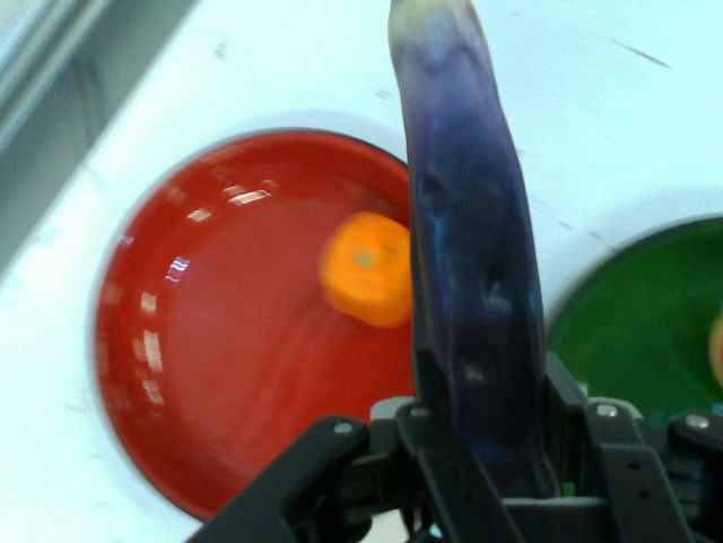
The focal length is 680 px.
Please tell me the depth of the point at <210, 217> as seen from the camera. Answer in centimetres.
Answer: 46.2 cm
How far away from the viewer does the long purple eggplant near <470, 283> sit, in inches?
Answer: 6.1 in
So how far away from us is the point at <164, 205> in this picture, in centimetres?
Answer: 44.8 cm
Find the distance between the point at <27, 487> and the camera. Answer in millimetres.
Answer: 448 mm
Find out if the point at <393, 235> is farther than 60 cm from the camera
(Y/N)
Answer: N
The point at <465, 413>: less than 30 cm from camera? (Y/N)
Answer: Y
